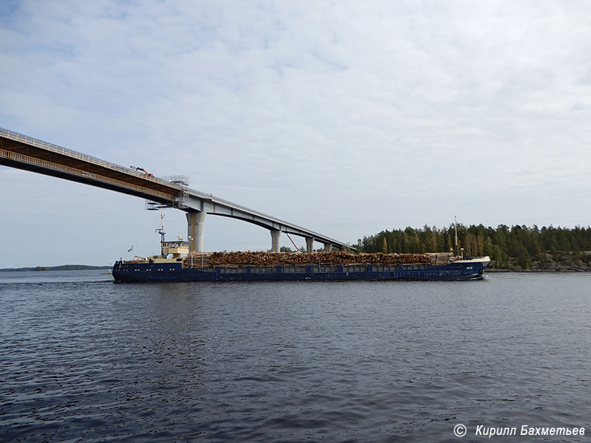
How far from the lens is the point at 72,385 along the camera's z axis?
14070mm

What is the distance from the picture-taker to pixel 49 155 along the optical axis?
63.5 meters

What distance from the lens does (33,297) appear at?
170 ft

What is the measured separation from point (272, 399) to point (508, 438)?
7.03 m

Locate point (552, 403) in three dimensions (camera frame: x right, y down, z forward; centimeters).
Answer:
(844, 599, 1202)

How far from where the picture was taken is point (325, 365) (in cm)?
1619

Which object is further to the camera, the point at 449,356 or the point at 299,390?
the point at 449,356

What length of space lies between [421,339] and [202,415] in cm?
1397

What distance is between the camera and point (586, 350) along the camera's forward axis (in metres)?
18.6

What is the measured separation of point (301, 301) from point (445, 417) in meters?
28.5

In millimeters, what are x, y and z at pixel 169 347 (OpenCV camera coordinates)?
(-6844, 6844, 19875)

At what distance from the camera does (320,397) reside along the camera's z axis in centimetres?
1259

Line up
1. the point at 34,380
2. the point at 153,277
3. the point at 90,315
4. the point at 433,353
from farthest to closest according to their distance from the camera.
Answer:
the point at 153,277
the point at 90,315
the point at 433,353
the point at 34,380

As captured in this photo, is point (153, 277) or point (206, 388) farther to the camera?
point (153, 277)

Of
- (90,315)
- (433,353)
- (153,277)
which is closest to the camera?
(433,353)

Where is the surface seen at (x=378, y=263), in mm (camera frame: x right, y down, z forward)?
(17849, 9123, 78562)

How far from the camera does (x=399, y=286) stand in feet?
191

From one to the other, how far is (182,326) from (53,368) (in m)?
9.90

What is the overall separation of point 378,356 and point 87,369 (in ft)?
43.2

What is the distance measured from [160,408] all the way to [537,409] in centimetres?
1211

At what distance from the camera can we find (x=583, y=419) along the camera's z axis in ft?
35.6

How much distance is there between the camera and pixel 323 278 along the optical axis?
76.4 meters

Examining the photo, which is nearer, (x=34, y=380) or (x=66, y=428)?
(x=66, y=428)
